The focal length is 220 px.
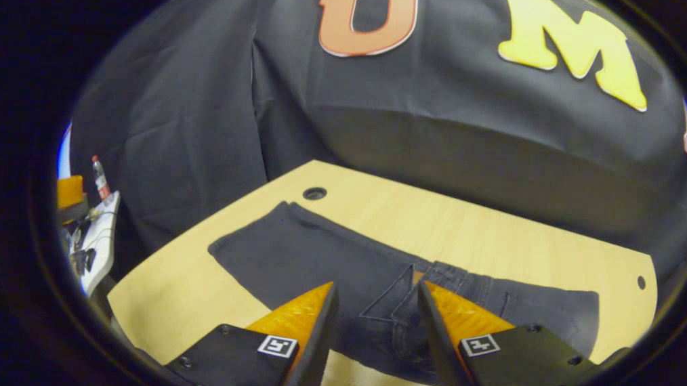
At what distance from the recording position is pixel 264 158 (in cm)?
75.5

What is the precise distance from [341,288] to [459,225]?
0.789 feet

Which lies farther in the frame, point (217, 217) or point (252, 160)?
point (252, 160)

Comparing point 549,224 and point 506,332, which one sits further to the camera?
point 549,224

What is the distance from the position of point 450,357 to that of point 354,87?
52.4 centimetres

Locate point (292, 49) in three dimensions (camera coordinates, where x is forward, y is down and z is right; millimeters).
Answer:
(483, -461, -167)

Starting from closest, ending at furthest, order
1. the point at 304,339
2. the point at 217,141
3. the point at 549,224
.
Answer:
the point at 304,339, the point at 549,224, the point at 217,141

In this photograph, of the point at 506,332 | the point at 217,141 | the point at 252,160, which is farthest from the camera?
the point at 252,160

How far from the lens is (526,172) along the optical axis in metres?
0.303

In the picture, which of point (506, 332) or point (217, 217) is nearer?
point (506, 332)

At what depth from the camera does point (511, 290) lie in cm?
19.0

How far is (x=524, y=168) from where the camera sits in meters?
0.303

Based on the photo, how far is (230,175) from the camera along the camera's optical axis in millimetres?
690

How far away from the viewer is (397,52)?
35.4 cm

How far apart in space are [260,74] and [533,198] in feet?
2.752

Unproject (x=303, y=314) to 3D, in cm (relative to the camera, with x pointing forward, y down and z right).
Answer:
(10.1, 7.4, -2.5)

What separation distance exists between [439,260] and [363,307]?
141 mm

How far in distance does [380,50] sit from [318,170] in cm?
37.2

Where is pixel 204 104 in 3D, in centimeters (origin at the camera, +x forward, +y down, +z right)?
(52.1, -30.4, -44.1)

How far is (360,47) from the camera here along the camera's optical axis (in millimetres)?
394

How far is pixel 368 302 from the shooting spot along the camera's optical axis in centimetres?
21.7

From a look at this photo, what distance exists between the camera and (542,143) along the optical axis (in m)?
0.258

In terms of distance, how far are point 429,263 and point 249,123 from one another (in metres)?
0.685
